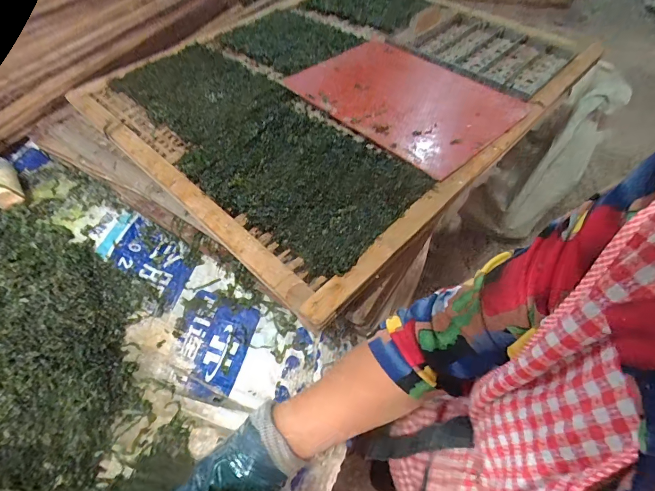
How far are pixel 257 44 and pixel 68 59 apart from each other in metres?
0.51

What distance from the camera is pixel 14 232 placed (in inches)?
26.45

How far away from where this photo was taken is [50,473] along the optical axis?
0.50 m

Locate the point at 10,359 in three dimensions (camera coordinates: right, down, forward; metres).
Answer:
(-0.479, 0.171, 0.516)

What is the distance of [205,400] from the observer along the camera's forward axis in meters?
0.54

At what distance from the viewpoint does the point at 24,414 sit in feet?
1.70

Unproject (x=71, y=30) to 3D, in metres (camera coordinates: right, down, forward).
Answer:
(-0.685, -0.573, 0.887)

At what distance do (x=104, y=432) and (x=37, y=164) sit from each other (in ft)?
2.10

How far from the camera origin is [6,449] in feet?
1.66

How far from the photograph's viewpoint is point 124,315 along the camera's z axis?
1.955ft

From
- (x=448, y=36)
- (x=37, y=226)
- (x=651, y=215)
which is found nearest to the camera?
(x=651, y=215)

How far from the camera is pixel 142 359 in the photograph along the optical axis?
1.885 feet

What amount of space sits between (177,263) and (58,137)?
438 mm

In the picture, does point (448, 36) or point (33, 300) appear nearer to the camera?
point (33, 300)

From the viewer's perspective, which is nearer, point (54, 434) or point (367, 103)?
point (54, 434)

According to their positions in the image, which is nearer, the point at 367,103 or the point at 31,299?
the point at 31,299

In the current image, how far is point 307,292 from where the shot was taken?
18.00 inches

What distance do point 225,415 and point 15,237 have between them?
0.55 m

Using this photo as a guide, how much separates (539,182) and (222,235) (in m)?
1.37

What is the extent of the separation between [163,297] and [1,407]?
26.3cm

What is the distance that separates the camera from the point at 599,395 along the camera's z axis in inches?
7.51

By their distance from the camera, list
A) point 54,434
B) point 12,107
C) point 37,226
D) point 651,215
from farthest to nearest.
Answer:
point 12,107
point 37,226
point 54,434
point 651,215

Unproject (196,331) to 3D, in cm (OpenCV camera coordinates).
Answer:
(-22.0, 14.3, 58.9)
